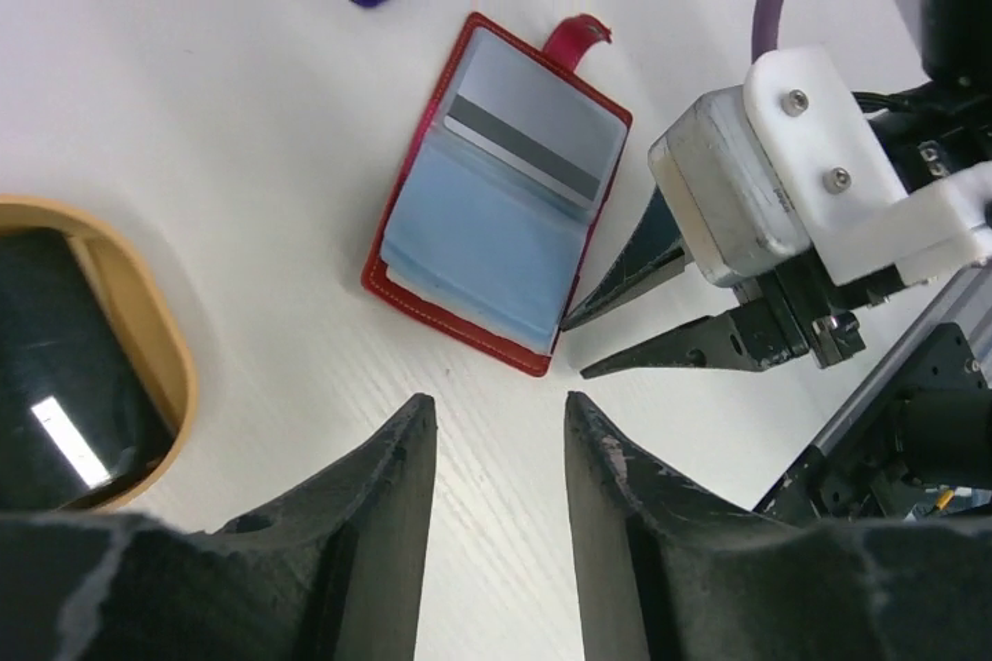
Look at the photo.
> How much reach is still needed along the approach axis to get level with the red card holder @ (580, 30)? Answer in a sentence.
The approach-axis offset between the TCP and the red card holder @ (580, 30) is 243 millimetres.
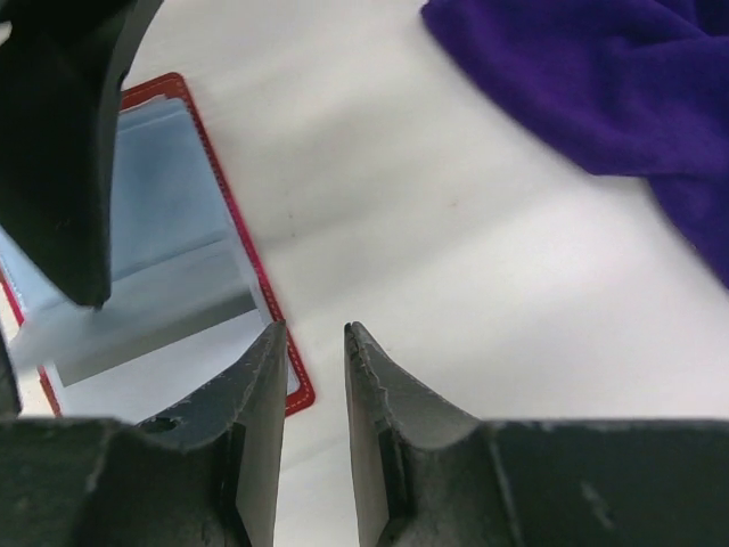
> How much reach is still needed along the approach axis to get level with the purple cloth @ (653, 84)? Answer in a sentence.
The approach-axis offset between the TCP and the purple cloth @ (653, 84) is 132 millimetres.
